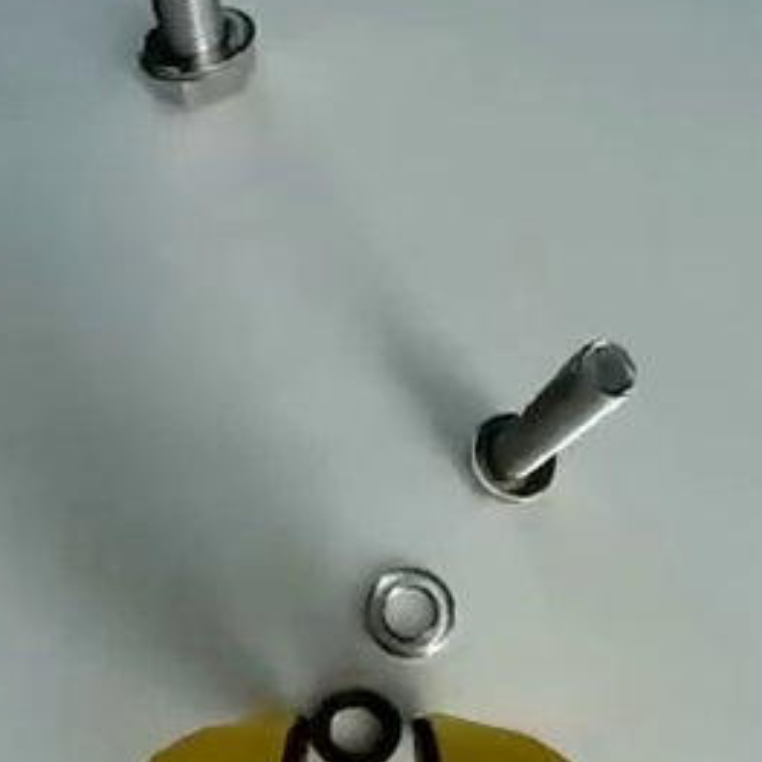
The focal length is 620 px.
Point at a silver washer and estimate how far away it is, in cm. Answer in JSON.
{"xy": [409, 609], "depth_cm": 12.4}
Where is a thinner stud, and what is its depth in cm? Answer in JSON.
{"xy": [551, 418], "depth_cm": 9.3}
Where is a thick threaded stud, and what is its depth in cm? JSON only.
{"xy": [192, 4], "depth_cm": 12.5}
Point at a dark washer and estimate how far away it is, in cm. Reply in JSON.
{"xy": [352, 731], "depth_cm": 11.8}
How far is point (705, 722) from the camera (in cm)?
11.6
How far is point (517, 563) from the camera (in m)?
0.13
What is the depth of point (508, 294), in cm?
14.2
